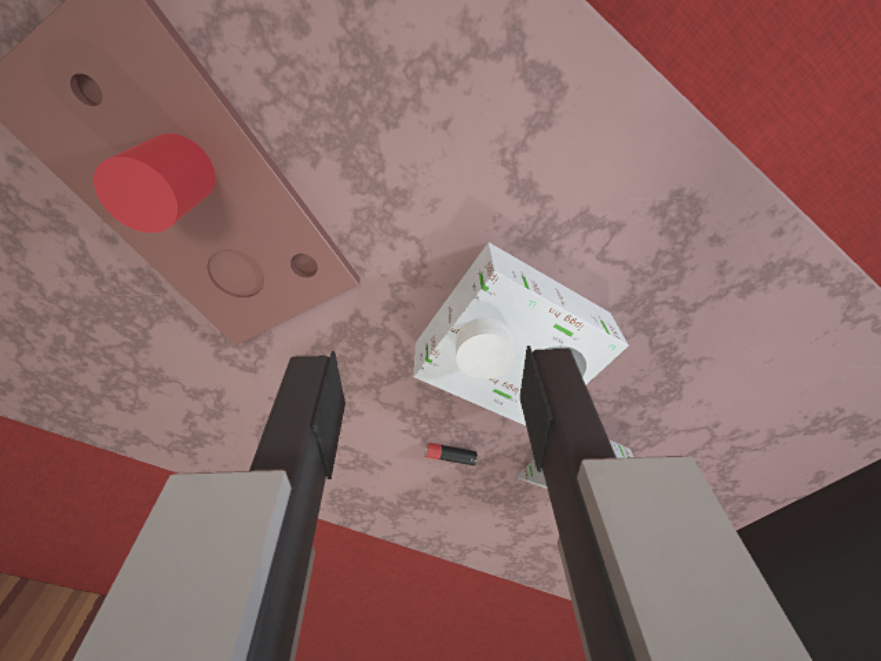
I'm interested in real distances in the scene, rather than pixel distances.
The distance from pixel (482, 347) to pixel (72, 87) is 0.271m.
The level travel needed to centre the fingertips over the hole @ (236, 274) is 0.154m.
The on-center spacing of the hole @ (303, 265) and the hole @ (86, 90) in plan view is 0.145m.
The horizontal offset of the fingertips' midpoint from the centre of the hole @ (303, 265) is 0.108m.
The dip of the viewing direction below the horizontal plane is 53°.
